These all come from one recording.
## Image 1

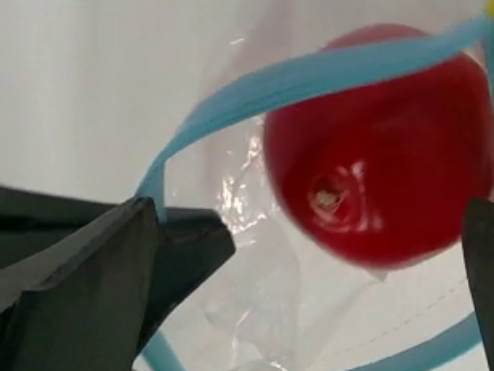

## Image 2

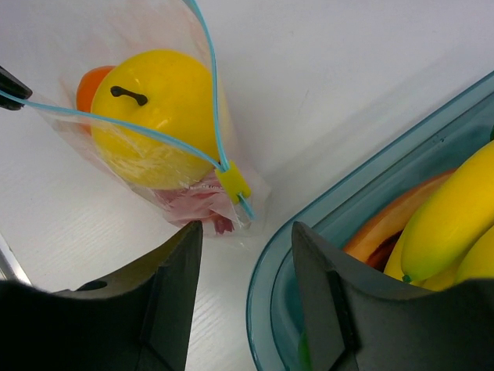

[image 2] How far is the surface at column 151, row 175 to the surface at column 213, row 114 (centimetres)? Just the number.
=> 4.7
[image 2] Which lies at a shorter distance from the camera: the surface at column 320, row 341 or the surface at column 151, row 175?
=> surface at column 320, row 341
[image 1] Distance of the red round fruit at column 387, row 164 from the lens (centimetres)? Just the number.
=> 17.7
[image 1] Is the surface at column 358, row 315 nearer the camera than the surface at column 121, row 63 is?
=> yes
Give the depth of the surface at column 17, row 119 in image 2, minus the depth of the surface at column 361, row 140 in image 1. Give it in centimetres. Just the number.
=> 12.6
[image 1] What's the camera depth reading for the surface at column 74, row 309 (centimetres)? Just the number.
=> 10.4
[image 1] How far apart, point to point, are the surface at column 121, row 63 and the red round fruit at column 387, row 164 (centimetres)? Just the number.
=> 28.3
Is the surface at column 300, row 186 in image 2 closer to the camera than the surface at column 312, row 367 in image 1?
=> yes
